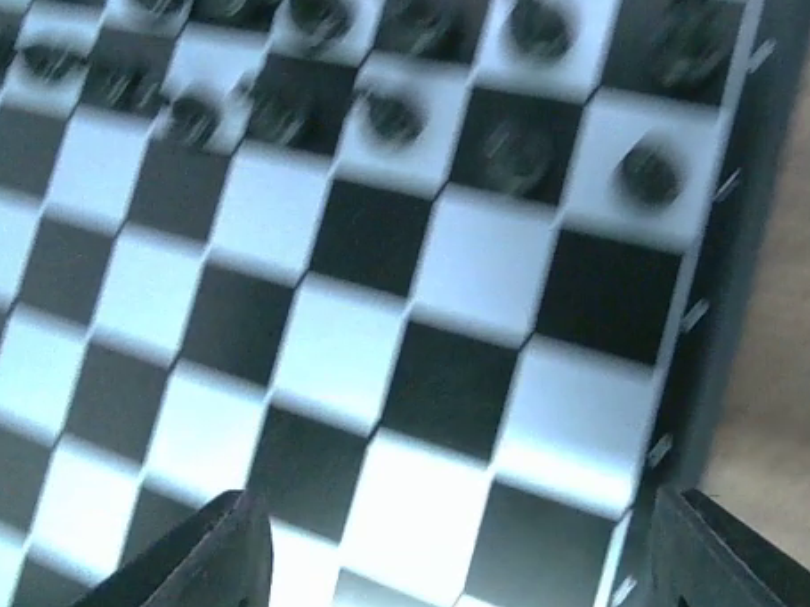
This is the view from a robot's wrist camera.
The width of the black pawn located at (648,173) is 1.6 cm.
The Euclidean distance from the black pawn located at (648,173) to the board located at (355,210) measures 7.6 cm.
